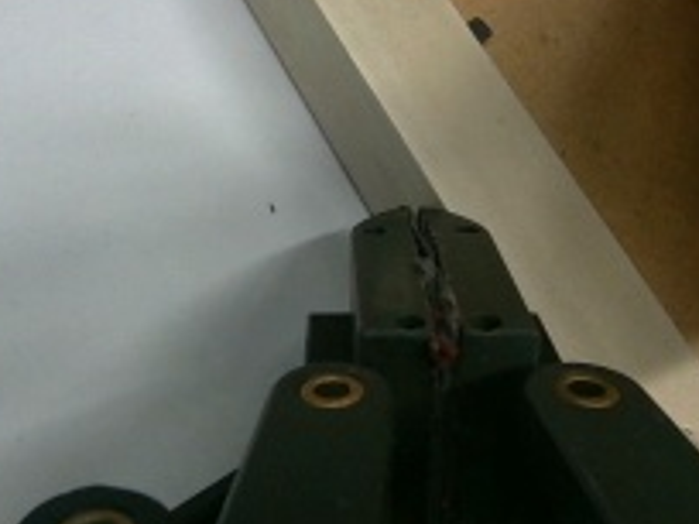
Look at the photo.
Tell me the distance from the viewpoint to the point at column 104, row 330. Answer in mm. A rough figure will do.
109 mm
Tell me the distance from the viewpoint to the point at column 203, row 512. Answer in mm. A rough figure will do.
67 mm
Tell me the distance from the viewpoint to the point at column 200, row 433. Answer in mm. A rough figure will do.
109 mm
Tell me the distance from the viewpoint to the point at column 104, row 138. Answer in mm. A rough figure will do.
120 mm
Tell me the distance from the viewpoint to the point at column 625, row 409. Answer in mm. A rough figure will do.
69 mm
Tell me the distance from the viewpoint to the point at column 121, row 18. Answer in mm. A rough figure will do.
131 mm
